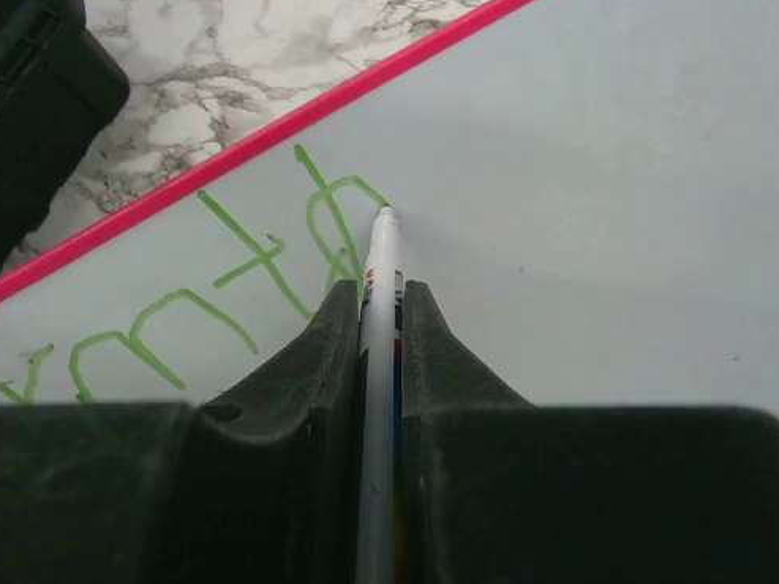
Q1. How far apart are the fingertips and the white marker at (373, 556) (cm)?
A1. 7.1

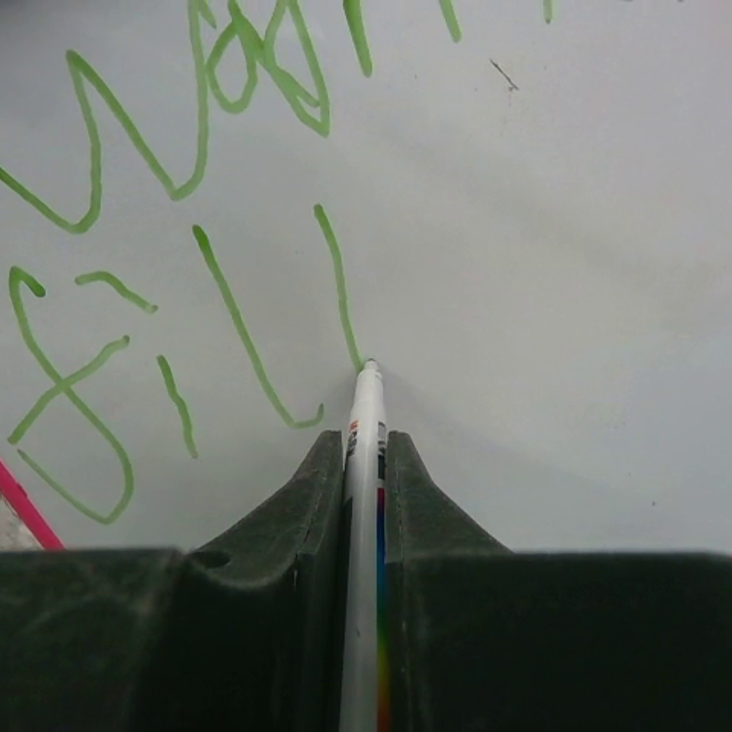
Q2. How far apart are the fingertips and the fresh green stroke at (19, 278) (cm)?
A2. 10.2

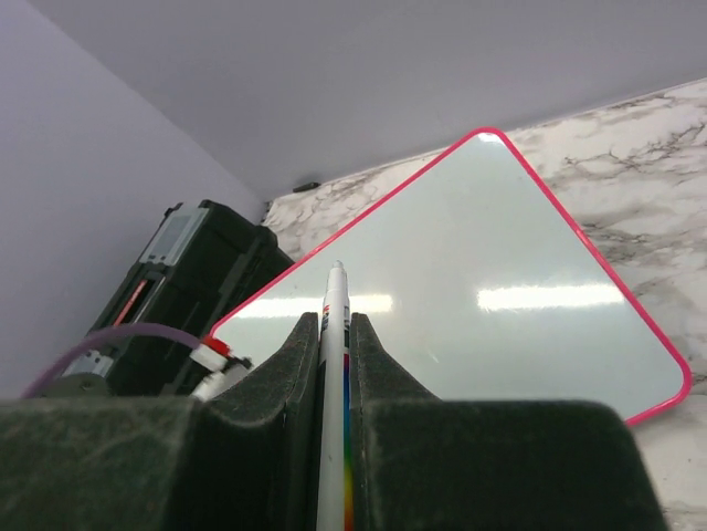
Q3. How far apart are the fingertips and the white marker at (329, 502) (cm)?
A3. 6.9

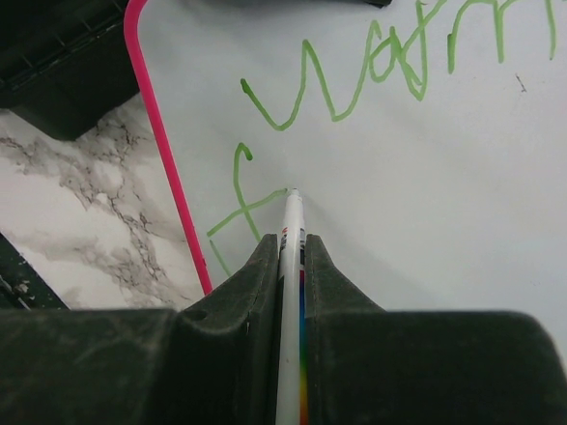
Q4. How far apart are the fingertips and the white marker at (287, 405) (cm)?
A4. 7.0

